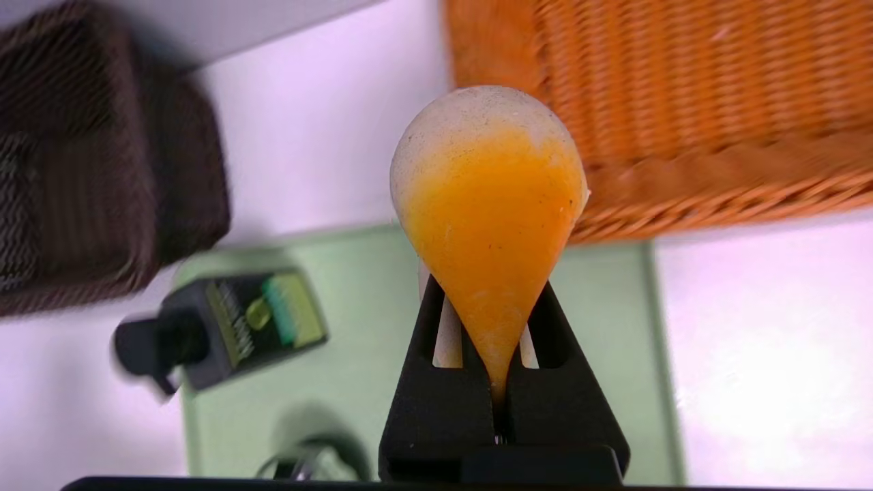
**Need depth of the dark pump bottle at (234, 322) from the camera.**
26.0 cm.

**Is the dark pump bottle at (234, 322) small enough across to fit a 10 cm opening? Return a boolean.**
True

